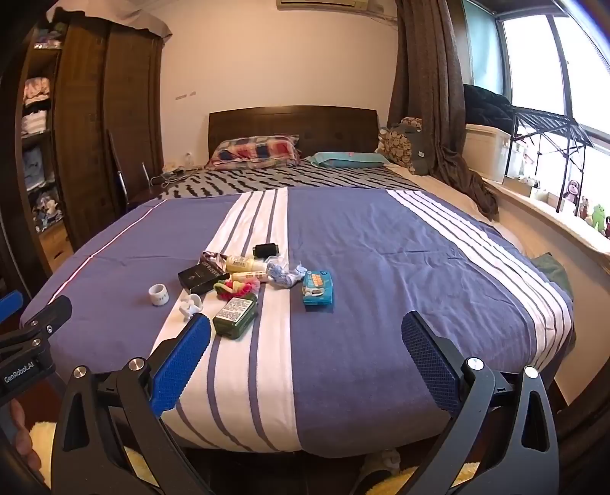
<question>is the camera less than 210 cm away from the point at <449, 141>
Options: No | Yes</question>
<answer>Yes</answer>
<question>Which of the point at <300, 305> and the point at <296, 157> is the camera farther from?
Options: the point at <296, 157> | the point at <300, 305></question>
<answer>the point at <296, 157></answer>
<question>Depth check: is the point at <436, 324> in front of the point at <193, 407> from the camera's point of view?
Options: No | Yes</question>
<answer>No</answer>
<question>Tell me the distance from the camera to the point at <213, 100>.
Options: 59.4 cm | 84.0 cm | 167.9 cm | 118.8 cm</question>
<answer>167.9 cm</answer>
<question>How far does the point at <204, 60> lie from the point of view of this shot?
Options: 308.3 cm | 147.6 cm</question>
<answer>147.6 cm</answer>
